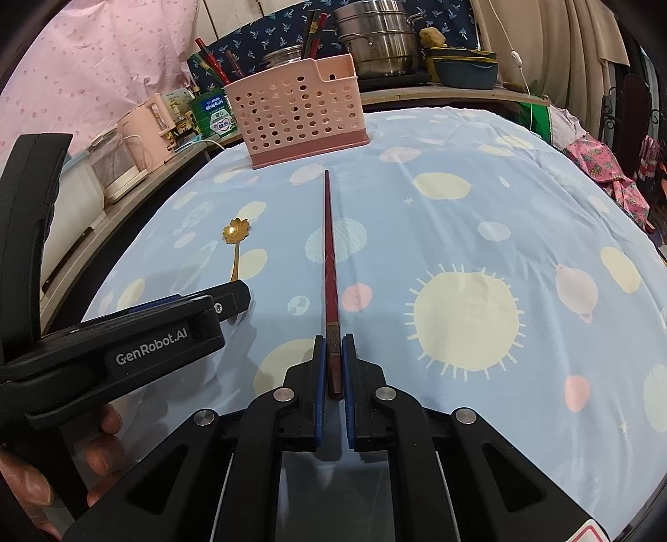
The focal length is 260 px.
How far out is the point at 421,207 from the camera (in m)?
0.192

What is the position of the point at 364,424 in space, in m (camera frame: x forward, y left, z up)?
(0.065, -0.008, -0.041)

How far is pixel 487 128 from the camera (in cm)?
31.9

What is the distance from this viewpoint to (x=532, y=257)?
13.2cm

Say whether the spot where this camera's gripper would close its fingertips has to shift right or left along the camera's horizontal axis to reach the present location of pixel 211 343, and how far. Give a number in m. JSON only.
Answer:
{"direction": "left", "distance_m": 0.045}

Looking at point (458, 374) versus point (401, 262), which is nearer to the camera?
point (458, 374)

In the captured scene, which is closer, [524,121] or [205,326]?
[205,326]

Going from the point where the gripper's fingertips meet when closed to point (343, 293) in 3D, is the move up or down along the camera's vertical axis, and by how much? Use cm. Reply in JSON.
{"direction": "up", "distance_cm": 2.9}

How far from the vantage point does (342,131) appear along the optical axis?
325 mm

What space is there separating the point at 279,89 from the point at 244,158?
0.594ft

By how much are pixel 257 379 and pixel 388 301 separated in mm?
83

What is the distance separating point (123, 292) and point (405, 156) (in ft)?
1.186

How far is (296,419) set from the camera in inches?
2.66

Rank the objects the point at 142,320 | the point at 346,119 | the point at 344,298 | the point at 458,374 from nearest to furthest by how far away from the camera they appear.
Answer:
the point at 142,320
the point at 458,374
the point at 344,298
the point at 346,119

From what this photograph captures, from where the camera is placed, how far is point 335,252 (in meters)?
0.179

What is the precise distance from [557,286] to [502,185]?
0.394 ft

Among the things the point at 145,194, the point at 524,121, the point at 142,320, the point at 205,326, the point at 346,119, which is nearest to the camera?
the point at 142,320

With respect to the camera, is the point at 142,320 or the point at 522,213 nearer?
the point at 142,320

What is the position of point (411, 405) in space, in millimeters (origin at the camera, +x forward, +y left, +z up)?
(68, -22, -37)

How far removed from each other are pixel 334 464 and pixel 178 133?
1.246 metres

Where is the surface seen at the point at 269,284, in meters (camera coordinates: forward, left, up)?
(0.173, 0.045, -0.003)

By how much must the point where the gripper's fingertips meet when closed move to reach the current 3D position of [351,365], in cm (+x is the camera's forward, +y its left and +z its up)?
(-3.7, -0.5, 0.5)

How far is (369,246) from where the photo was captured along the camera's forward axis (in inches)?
6.87

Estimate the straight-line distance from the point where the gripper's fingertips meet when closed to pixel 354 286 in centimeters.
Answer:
4.3

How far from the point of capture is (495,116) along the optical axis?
1.238 ft

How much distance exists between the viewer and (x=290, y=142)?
0.333 meters

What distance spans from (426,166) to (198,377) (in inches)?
10.62
